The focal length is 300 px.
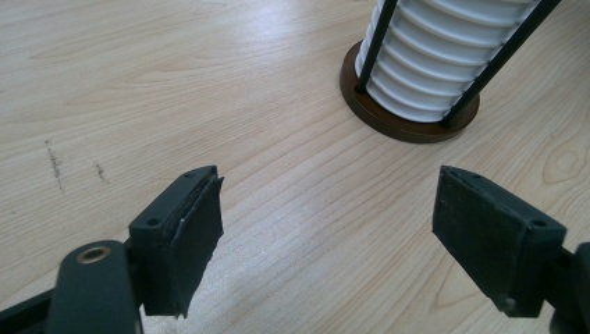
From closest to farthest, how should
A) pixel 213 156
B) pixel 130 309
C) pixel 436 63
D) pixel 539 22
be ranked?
1. pixel 130 309
2. pixel 539 22
3. pixel 436 63
4. pixel 213 156

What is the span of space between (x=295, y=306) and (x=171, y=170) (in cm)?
10.7

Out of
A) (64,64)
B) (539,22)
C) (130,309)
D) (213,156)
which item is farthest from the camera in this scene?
(64,64)

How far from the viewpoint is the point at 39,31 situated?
0.231 m

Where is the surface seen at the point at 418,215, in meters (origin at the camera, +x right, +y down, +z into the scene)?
(0.075, 0.029, 0.185)

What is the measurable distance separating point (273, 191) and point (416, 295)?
0.098 metres

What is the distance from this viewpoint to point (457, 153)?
212mm

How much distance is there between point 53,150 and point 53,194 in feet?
0.099

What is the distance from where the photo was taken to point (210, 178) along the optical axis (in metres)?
0.090

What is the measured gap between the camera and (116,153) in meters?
0.185

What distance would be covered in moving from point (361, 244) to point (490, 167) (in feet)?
0.374

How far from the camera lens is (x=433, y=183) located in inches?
7.80

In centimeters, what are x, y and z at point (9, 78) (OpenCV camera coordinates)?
(-19.6, -6.1, 20.5)

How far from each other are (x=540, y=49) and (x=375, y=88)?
8.13 inches

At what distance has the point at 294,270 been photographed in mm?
161

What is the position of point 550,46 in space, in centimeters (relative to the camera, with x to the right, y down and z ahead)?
(24.8, -11.8, 29.2)

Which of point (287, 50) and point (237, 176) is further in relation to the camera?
point (287, 50)

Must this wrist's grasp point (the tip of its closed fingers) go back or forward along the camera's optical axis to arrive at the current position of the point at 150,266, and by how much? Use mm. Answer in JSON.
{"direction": "back", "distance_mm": 48}

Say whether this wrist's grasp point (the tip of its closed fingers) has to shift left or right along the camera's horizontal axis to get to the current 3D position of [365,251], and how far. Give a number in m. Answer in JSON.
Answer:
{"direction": "right", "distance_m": 0.030}

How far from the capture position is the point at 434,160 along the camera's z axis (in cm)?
20.7

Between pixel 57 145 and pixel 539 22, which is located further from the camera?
pixel 57 145

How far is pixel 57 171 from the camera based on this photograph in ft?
0.573

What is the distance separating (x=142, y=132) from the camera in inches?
7.66

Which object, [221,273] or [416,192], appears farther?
[416,192]

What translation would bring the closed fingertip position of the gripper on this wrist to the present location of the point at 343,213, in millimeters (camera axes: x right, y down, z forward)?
(19, 20, 67)

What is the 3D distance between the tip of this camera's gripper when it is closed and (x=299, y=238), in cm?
6.6

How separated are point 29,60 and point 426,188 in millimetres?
290
